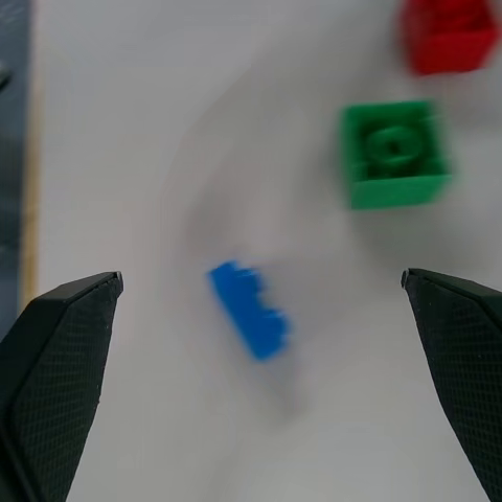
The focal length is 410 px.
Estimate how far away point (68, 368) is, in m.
0.072
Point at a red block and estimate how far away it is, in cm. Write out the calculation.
Location: (448, 35)
Edge pixels: (403, 37), (498, 37)
Span in the image = 498 - 403 = 95 px
Physical span ~ 4.4 cm
Distance = focal length * physical span / span in the image = 410 * 4.4 / 95 = 19.0 cm
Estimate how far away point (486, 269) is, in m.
0.167
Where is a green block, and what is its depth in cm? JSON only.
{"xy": [394, 155], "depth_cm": 17.6}
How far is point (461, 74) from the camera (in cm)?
19.9
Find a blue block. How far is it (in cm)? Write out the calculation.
Location: (249, 311)
Edge pixels: (224, 263), (278, 352)
Span in the image = sqrt((278 - 224)**2 + (352 - 263)**2) = 104 px
Physical span ~ 4.1 cm
Distance = focal length * physical span / span in the image = 410 * 4.1 / 104 = 16.2 cm
